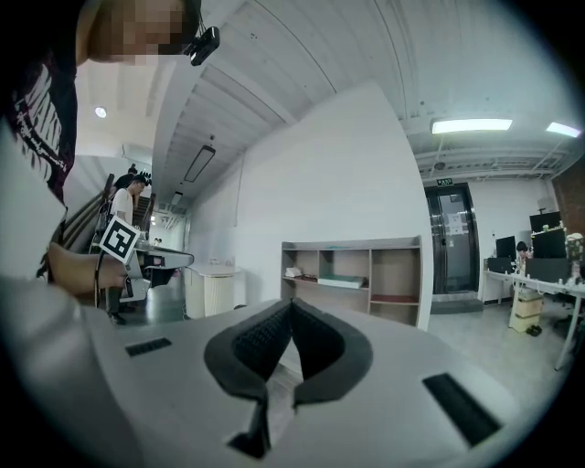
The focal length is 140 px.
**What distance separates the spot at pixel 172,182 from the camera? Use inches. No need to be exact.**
106 inches

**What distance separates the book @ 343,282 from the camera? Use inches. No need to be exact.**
27 inches

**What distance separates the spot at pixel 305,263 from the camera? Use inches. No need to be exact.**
41 inches

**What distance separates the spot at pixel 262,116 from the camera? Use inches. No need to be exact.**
56 inches

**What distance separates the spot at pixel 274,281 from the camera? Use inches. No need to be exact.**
48 inches

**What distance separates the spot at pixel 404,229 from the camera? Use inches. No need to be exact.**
26 inches

